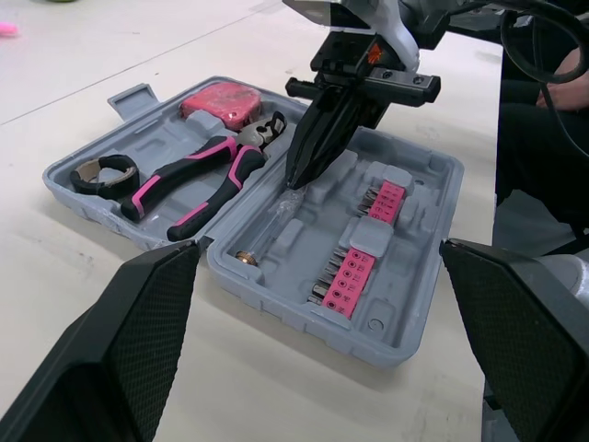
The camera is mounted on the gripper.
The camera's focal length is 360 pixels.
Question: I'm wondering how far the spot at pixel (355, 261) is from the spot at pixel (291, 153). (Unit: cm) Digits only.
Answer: 8

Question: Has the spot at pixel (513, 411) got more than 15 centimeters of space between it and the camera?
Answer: No.

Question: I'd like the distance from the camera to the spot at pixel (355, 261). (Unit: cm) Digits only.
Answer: 21

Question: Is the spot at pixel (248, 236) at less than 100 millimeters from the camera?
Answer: No.

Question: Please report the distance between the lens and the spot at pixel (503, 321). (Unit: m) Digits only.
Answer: 0.07

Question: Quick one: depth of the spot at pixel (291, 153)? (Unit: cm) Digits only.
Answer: 24

